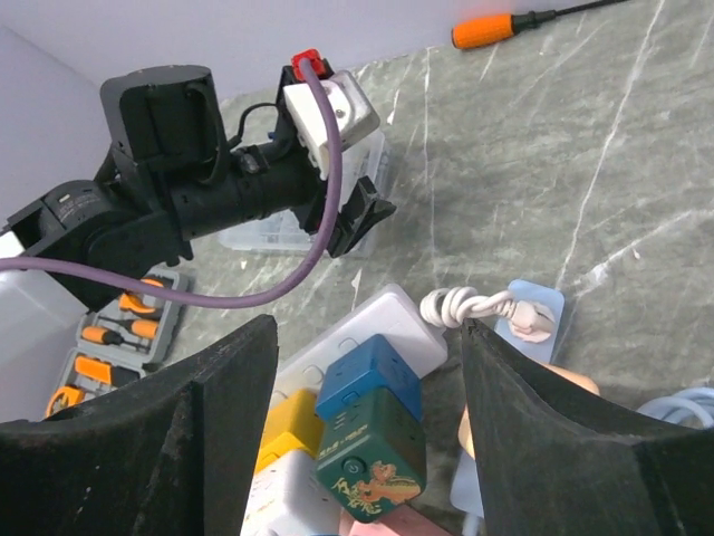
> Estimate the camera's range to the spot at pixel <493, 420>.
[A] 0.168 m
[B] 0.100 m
B
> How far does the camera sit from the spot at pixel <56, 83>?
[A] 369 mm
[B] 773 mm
B
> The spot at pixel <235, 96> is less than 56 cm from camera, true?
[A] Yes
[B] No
B
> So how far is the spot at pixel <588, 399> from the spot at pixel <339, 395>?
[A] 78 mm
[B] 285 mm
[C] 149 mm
B
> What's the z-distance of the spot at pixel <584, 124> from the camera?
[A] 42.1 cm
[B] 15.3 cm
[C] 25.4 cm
A
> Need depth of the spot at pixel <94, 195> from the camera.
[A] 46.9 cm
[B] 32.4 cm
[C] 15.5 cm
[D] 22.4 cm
B
